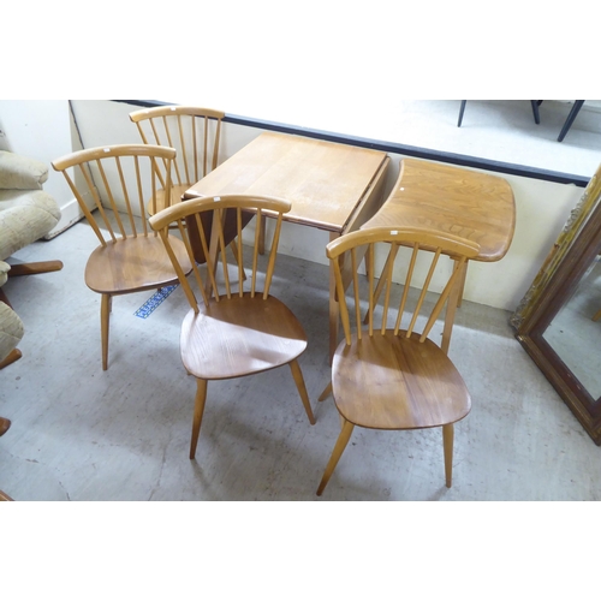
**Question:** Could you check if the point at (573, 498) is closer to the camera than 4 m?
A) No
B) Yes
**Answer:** B) Yes

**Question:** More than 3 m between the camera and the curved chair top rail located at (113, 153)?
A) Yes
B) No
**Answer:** B) No

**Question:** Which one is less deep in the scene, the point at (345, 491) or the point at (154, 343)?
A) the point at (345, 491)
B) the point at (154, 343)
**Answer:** A) the point at (345, 491)

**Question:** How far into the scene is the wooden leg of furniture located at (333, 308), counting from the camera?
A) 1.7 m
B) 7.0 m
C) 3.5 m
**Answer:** A) 1.7 m

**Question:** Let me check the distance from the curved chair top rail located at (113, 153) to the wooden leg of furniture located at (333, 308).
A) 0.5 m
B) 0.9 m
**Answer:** B) 0.9 m

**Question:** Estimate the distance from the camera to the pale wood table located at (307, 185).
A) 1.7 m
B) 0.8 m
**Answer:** A) 1.7 m

